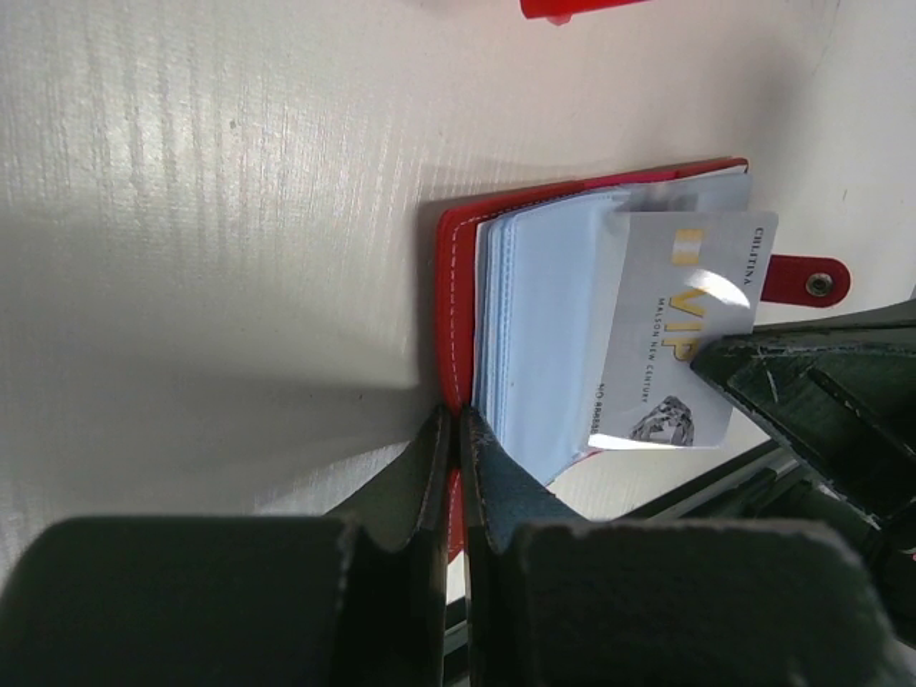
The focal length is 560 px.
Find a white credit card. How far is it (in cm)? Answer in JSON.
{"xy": [694, 265], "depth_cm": 16.9}
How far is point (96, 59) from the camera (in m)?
0.074
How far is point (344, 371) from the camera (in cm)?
12.1
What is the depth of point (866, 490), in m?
0.177
